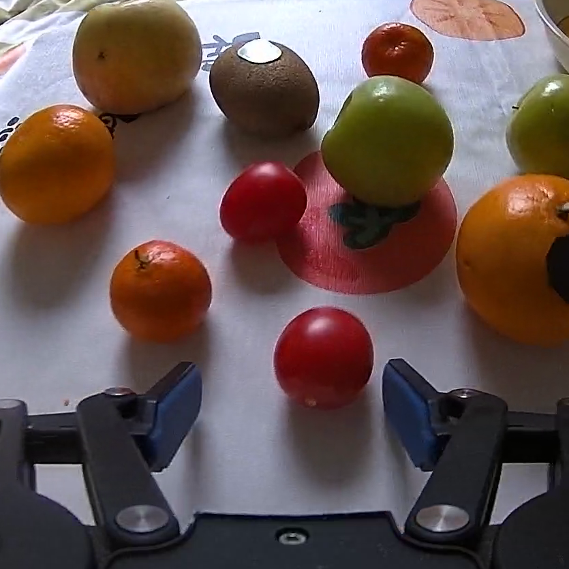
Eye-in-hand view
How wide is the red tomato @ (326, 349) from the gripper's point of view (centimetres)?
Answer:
~3.0 cm.
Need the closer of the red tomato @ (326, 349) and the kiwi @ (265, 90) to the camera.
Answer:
The red tomato.
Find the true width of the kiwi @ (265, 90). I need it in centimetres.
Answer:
~4.9 cm.
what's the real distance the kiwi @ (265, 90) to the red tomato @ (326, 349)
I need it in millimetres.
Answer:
~130 mm.
